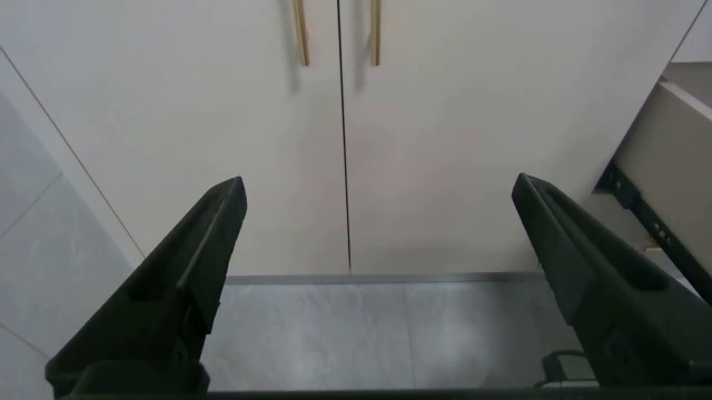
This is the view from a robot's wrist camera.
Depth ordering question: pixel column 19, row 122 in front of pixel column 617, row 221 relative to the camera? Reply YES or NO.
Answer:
YES
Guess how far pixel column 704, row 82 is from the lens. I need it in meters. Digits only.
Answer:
0.487
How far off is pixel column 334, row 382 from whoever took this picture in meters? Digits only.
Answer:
0.743
